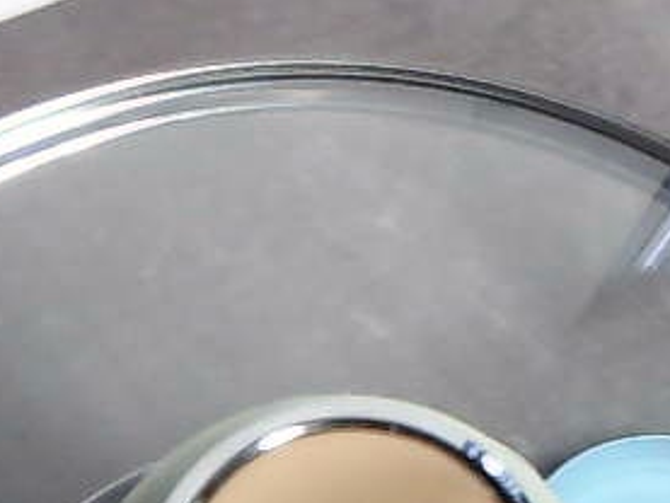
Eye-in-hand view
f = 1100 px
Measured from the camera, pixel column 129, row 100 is 213 mm away.
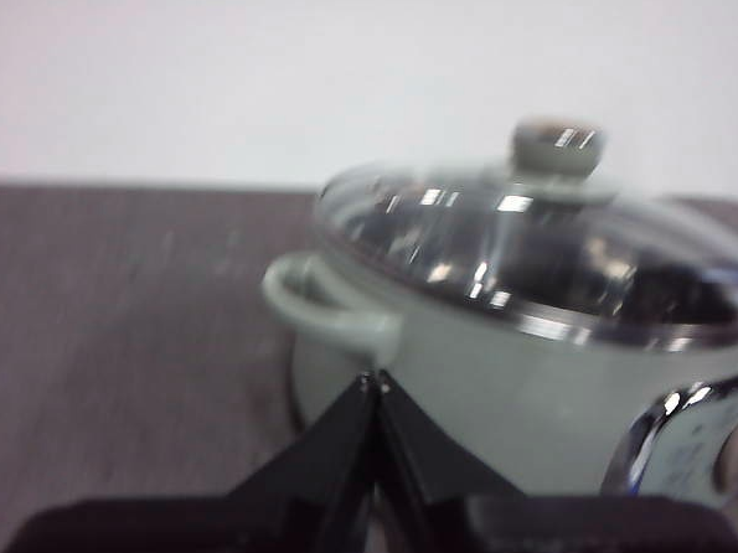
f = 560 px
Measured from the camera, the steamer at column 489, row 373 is 220 mm away.
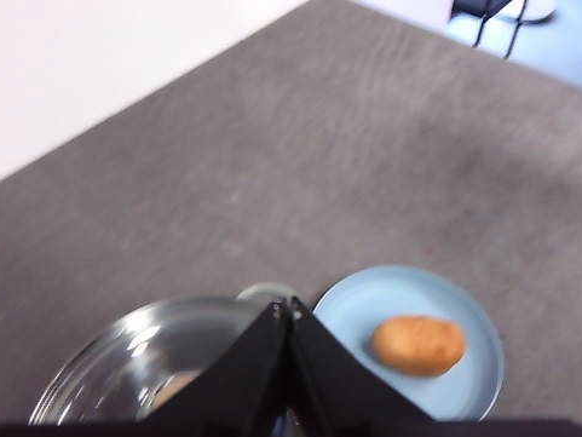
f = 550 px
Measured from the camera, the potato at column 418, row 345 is 544 mm away.
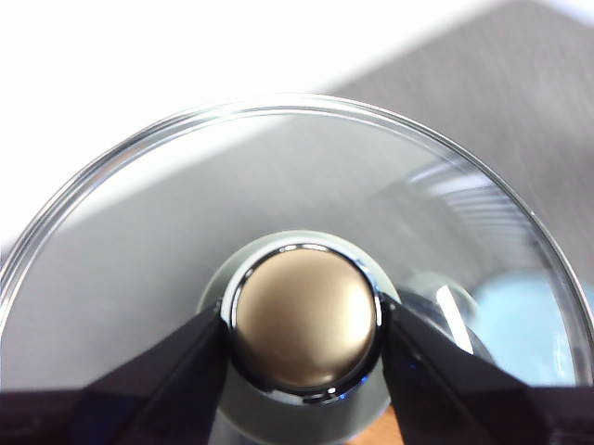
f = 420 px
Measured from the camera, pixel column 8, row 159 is 597 mm away.
